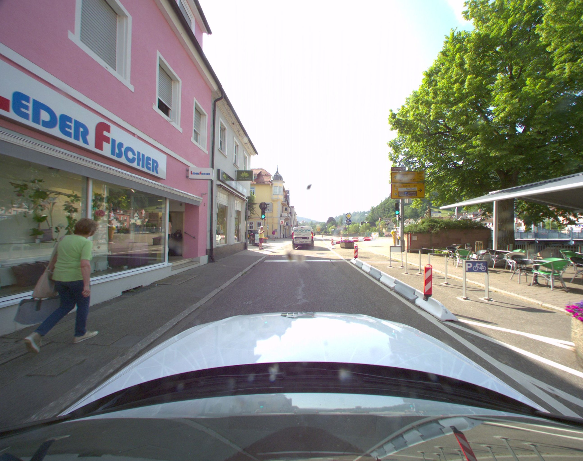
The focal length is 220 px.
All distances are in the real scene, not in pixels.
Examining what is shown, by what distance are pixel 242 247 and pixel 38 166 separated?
11.7 metres

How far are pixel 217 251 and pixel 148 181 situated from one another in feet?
17.5

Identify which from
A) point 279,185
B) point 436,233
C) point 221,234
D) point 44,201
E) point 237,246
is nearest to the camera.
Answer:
point 44,201

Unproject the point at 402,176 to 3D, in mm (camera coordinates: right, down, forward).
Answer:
(7512, -3650, 15404)

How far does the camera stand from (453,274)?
725cm

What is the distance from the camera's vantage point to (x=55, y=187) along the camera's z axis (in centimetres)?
457

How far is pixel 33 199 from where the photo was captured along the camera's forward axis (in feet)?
13.5

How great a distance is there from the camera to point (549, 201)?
9145mm

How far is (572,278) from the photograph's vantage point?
743 cm

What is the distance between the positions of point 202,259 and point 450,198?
1642 centimetres

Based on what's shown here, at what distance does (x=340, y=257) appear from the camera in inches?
462

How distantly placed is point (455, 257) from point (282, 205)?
39.0 meters

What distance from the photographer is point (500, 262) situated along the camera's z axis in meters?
9.64

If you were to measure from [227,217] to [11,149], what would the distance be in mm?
9609

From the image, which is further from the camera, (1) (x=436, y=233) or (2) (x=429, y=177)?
(2) (x=429, y=177)

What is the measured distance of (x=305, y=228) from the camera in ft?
57.3

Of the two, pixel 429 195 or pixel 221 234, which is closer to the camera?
pixel 221 234

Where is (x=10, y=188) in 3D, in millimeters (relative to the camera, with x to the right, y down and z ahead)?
(-4927, -699, 3775)

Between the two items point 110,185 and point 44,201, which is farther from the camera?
point 110,185

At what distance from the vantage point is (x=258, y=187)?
42297 millimetres

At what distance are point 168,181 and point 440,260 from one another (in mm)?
12642

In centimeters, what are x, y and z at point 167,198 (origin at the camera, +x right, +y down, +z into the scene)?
(-391, -93, 663)

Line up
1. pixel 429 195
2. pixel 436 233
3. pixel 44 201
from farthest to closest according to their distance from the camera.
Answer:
pixel 429 195 > pixel 436 233 > pixel 44 201
